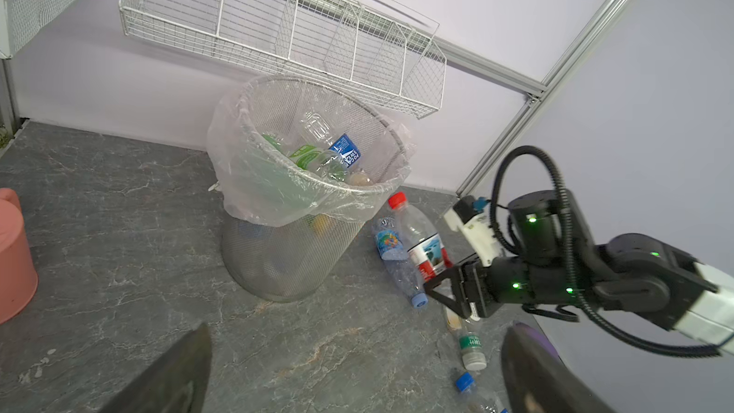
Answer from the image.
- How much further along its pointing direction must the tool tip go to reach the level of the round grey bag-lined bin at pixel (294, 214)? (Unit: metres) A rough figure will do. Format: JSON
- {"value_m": 0.25}
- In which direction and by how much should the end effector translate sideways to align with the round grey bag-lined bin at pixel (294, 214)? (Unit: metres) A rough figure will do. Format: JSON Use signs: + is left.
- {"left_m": 0.06}
